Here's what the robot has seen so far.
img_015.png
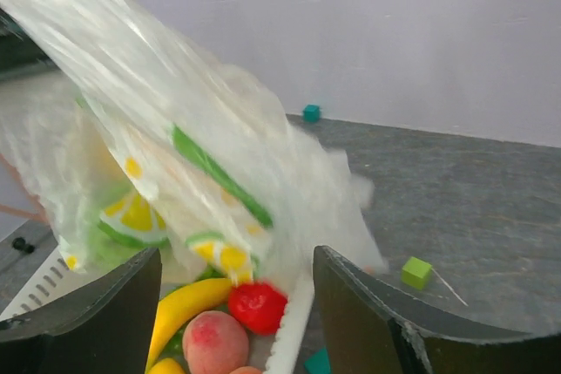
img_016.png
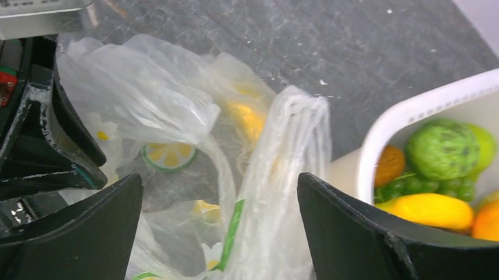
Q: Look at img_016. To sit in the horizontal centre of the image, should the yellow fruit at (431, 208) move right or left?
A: left
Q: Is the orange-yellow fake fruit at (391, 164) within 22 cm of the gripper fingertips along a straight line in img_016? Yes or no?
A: no
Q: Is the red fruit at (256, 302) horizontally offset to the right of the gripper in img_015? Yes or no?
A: yes
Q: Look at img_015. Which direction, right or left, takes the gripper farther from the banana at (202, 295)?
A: right
